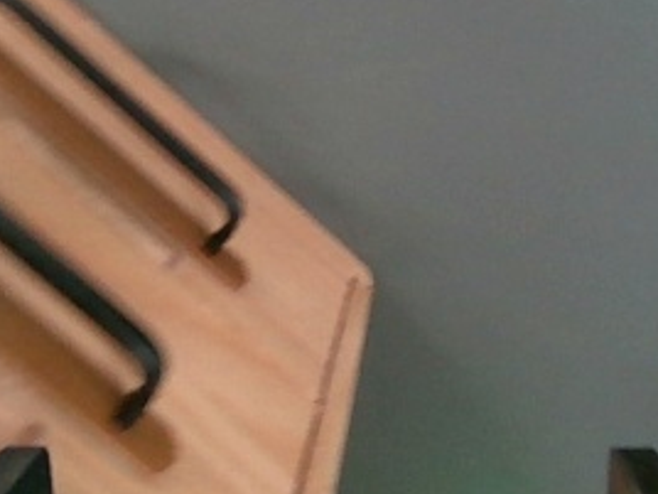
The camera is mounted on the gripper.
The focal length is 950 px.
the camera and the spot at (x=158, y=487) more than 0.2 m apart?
Yes.
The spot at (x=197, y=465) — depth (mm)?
361 mm.
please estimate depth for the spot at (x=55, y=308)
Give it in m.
0.357 m.
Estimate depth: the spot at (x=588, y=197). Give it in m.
0.571 m.
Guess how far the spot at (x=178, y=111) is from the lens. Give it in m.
0.565 m.
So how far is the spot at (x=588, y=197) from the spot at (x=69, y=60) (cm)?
31.2 cm.
